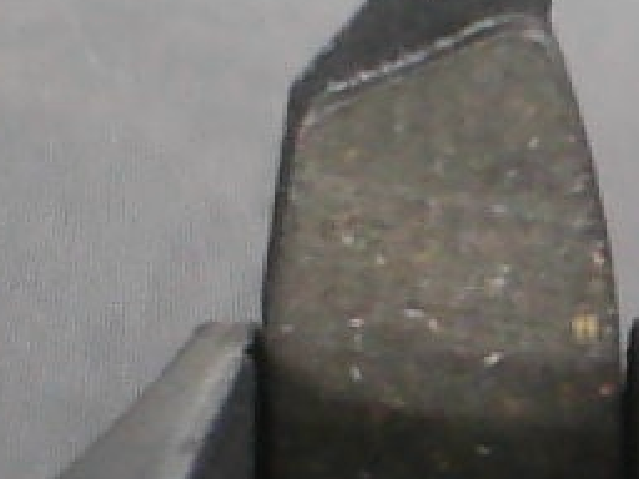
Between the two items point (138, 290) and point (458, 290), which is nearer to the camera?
point (458, 290)

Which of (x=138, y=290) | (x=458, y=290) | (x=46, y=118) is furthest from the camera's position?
(x=46, y=118)

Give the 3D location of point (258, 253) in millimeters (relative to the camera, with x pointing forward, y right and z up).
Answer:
(489, -23, -5)

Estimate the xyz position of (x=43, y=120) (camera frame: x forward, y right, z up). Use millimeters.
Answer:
(548, -119, 52)

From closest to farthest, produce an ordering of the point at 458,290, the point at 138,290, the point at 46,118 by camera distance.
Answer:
the point at 458,290 → the point at 138,290 → the point at 46,118

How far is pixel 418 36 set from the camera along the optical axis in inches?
4.92

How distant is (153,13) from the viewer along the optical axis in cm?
60.0

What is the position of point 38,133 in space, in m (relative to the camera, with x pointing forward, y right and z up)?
(0.543, -0.120, 0.046)

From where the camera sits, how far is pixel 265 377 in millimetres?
116

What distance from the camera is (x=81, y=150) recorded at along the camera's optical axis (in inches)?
21.04

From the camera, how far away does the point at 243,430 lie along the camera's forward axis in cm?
10.7

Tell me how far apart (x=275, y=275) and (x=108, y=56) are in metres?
0.477

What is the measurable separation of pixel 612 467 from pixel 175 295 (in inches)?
14.44

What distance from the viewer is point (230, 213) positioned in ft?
1.654

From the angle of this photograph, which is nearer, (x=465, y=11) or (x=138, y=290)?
(x=465, y=11)

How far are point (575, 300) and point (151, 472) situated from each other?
4.5cm

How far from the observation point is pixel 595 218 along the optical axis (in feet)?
0.391

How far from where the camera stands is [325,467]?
0.387 feet

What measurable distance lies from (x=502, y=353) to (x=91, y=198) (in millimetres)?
413

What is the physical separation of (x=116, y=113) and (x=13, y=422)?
0.522 feet

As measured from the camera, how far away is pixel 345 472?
4.66 inches

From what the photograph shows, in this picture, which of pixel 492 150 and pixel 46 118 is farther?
pixel 46 118

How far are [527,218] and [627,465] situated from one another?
0.025 m
